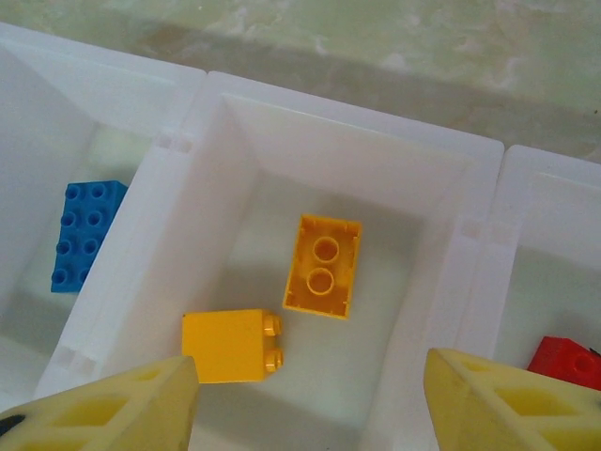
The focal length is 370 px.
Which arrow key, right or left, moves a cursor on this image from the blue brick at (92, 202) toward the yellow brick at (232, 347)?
right
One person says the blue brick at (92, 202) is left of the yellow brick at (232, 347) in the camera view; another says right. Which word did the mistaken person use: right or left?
right
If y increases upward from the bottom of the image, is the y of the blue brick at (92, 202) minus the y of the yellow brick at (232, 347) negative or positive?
positive
